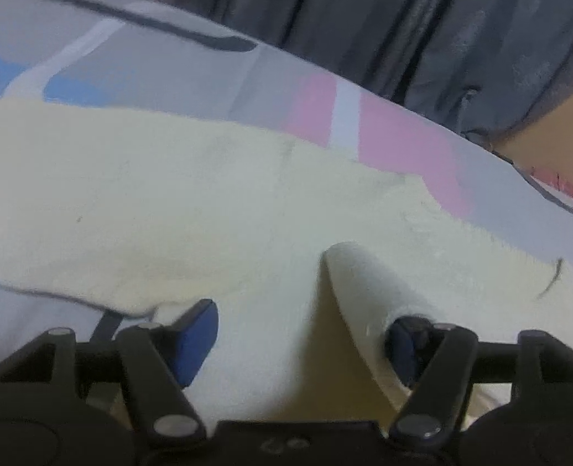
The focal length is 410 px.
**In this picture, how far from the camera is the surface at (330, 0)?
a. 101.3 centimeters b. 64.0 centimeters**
a. 101.3 centimeters

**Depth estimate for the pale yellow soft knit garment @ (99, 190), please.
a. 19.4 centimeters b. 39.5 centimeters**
a. 19.4 centimeters

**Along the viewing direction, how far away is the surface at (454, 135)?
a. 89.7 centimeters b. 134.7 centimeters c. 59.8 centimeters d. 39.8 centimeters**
d. 39.8 centimeters

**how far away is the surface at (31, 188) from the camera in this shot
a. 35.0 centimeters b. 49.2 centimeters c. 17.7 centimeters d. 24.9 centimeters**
c. 17.7 centimeters

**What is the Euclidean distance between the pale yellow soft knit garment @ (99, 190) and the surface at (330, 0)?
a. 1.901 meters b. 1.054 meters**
b. 1.054 meters

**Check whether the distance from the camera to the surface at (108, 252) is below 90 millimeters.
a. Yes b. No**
b. No

